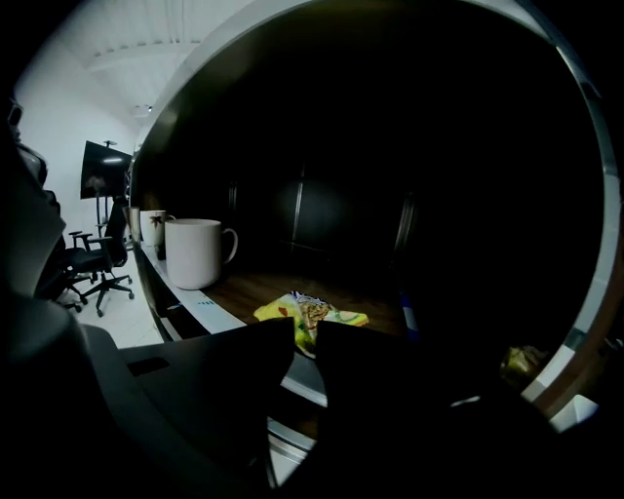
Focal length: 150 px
1. How far off is the spot at pixel [402, 217] from whoever took this picture? Answer in a sentence.
From the look of it, the spot at pixel [402, 217] is 40 centimetres from the camera.
2. distance camera the spot at pixel [233, 327]
Answer in a sentence.
The distance from the camera to the spot at pixel [233, 327] is 13 centimetres.
3. how much deeper in the frame is the spot at pixel [326, 228] than the spot at pixel [183, 301]
Answer in a sentence.
The offset in depth of the spot at pixel [326, 228] relative to the spot at pixel [183, 301] is 35 centimetres.
4. Estimate the camera's range to the spot at pixel [292, 310]. Answer in a sentence.
The camera sees the spot at pixel [292, 310] at a depth of 12 centimetres.
5. Depth reading at the spot at pixel [183, 286]? Answer in a sentence.
The estimated depth of the spot at pixel [183, 286] from the camera is 17 centimetres.
6. Need depth of the spot at pixel [294, 375] from the camera. Answer in a sentence.
In this image, the depth of the spot at pixel [294, 375] is roughly 10 centimetres.
7. what is distance between the spot at pixel [233, 327] and the spot at pixel [326, 228]
Answer in a sentence.
As the crow flies, the spot at pixel [233, 327] to the spot at pixel [326, 228] is 41 centimetres.
